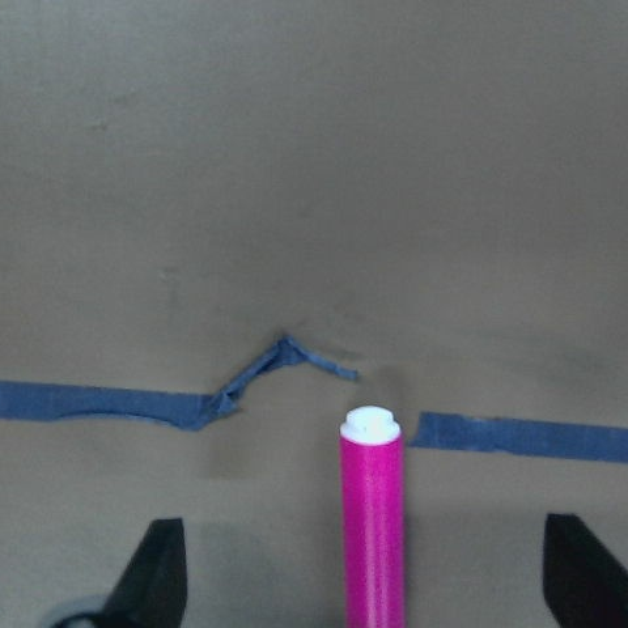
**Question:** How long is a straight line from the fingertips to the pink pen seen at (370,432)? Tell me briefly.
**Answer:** The pink pen is 3.1 cm away.

